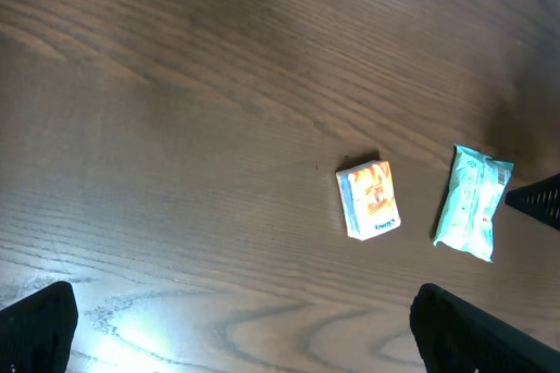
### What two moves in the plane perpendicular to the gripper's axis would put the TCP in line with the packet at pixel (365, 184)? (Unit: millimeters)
Right by 127 mm; down by 93 mm.

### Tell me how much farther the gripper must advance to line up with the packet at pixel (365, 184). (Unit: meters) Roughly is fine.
0.25 m.

